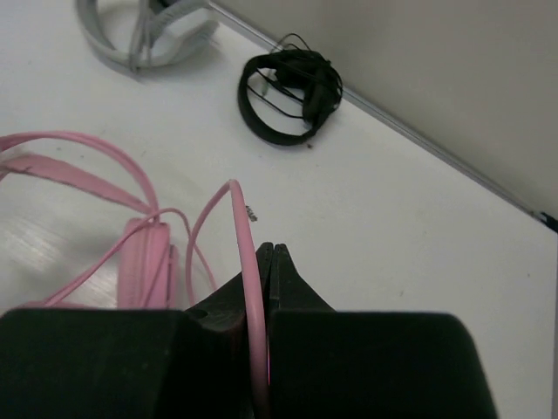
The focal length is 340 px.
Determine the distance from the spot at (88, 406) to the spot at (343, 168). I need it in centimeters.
Around 57.6 cm.
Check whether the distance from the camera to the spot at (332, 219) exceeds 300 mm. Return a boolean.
True
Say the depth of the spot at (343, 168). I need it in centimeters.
Around 58.7 cm.
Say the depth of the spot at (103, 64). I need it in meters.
Around 0.526 m.
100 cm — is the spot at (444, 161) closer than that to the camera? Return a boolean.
True
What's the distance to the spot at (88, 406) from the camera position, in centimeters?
Around 2.8 cm.
